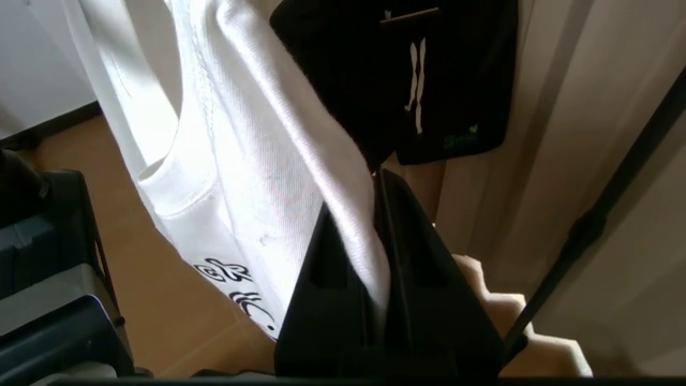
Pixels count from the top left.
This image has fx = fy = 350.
[request] Which is nearer in depth, the spot at pixel (100,138) or the spot at pixel (569,332)?
[reply] the spot at pixel (569,332)
[request] Find the distance between the spot at pixel (60,142) and the camera.
[reply] 200.4cm
[request] what is distance of the spot at pixel (528,250) to the camera
[reply] 97.3cm
[request] Depth to the spot at pixel (541,197), please.
[reply] 83.6cm
